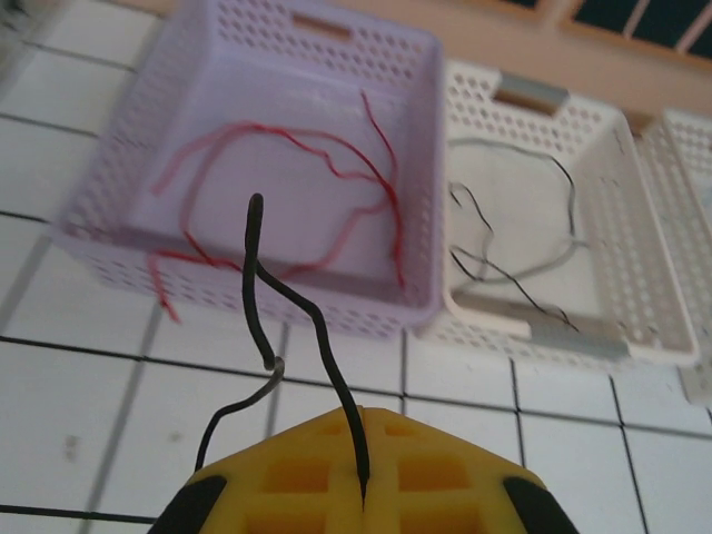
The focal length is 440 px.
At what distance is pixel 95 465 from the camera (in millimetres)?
280

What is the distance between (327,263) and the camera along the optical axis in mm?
389

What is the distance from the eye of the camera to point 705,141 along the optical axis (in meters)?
0.525

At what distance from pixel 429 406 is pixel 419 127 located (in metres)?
0.271

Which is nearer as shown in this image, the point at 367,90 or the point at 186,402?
the point at 186,402

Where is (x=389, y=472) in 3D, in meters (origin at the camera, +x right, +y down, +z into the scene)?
(0.005, 0.031, 0.066)

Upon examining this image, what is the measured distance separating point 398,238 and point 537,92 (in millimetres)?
227

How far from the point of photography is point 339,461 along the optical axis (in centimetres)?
6.9

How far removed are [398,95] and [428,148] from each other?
151 mm

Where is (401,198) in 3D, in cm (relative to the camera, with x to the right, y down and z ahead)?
(4.7, -7.0, 43.8)

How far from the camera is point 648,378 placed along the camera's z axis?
40.9 cm

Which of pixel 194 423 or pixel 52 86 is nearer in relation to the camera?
pixel 194 423

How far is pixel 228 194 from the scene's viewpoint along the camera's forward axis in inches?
15.83

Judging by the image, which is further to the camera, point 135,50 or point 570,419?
point 135,50

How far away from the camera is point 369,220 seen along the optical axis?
42.2 cm

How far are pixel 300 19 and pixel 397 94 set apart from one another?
133 mm

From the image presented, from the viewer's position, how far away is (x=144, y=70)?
34.4cm
